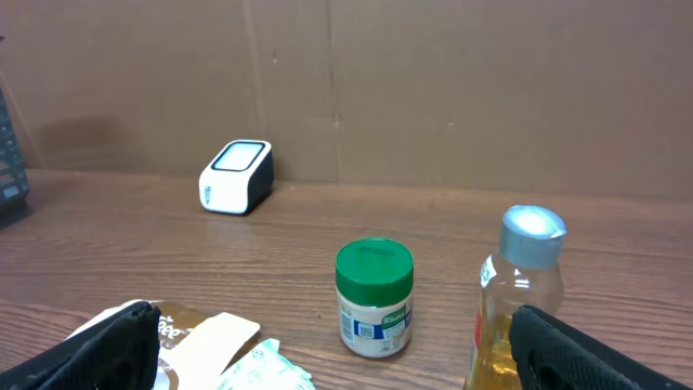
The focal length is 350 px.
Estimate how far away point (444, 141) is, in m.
0.585
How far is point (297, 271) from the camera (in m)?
0.424
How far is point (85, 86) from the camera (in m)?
0.716
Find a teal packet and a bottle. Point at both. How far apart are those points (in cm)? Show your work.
Teal packet: pixel (263, 369), depth: about 27.0 cm
Bottle: pixel (521, 272), depth: about 18.9 cm
Gap in the image plane: about 18.3 cm
Depth gap = 27.0 - 18.9 = 8.1 cm
Distance = sqrt(gap in the image plane^2 + depth gap^2) = sqrt(18.3^2 + 8.1^2) = 20.0 cm
